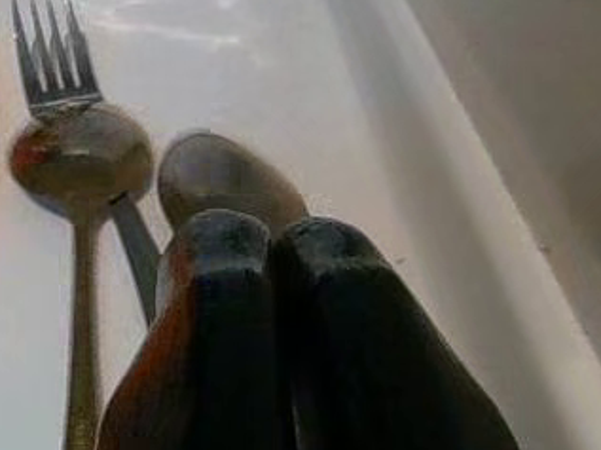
| the surface at <141, 437> depth estimate | 7 centimeters. |
| range the surface at <118, 105> to the spoon near <222, 175> | 6 centimeters. |
| the surface at <152, 300> to the surface at <588, 428> depth separation | 4 centimeters. |
